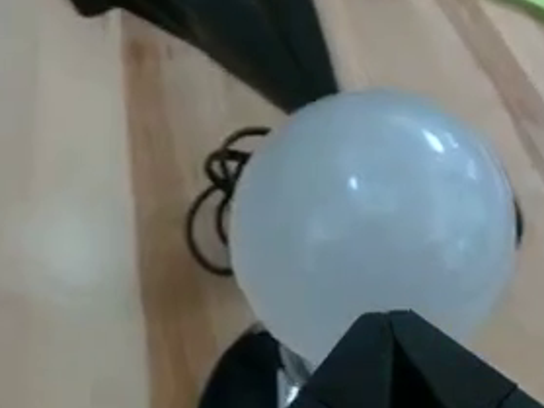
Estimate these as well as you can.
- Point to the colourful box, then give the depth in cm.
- I can't tell, because I don't see any colourful box.
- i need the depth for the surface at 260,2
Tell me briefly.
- 15.2 cm, roughly.
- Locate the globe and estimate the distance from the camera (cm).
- 371,215, 12.1 cm
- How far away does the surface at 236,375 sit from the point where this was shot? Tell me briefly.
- I'd estimate 22.3 cm.
